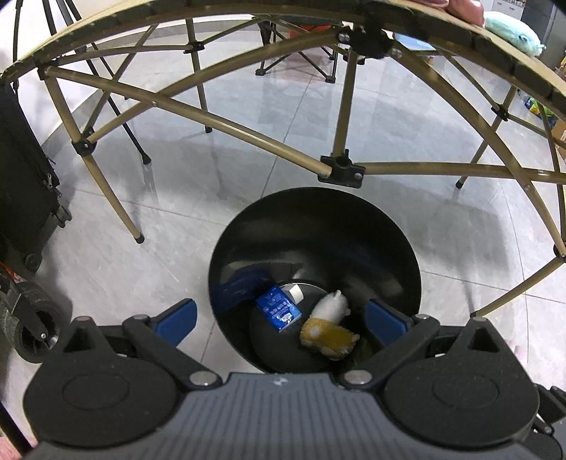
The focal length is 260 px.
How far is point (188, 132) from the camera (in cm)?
79.8
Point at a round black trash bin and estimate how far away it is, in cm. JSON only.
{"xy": [321, 240], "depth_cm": 39.2}
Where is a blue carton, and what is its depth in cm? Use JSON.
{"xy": [276, 305], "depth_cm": 48.2}
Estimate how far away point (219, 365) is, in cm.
45.1
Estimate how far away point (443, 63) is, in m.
1.376
